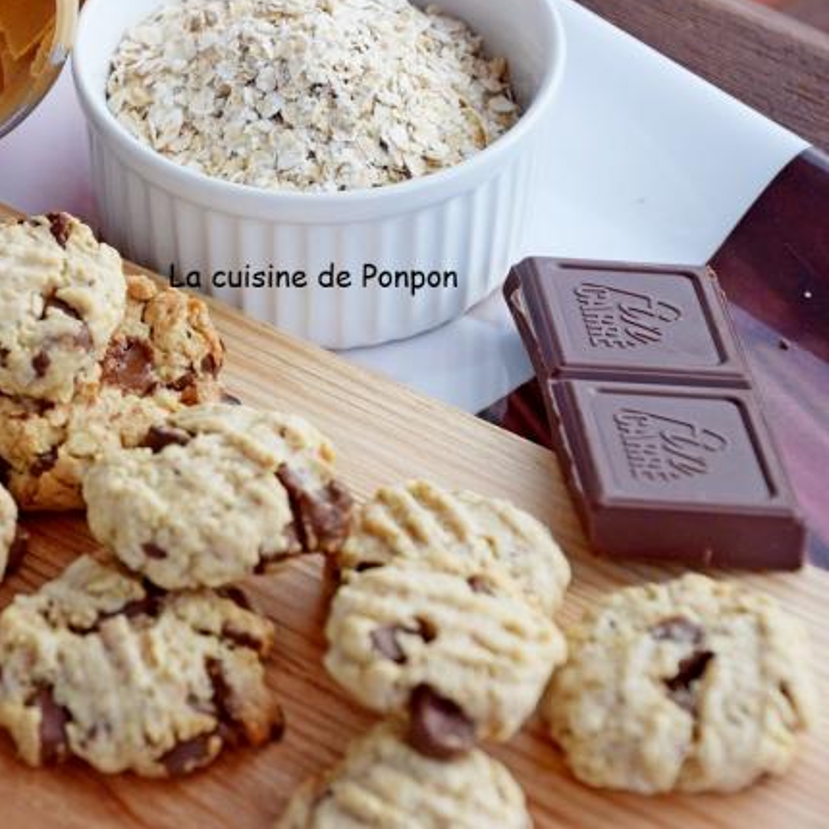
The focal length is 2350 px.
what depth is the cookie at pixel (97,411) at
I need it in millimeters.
Roughly 357 mm.
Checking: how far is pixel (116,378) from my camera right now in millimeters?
Roughly 365 mm.
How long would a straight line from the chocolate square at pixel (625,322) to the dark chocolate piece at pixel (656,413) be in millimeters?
Roughly 21 mm.
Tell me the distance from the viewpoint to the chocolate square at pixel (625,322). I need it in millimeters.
Roughly 377 mm.
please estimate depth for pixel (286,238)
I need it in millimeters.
Roughly 385 mm.
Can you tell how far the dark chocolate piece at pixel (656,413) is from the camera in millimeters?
Roughly 362 mm.
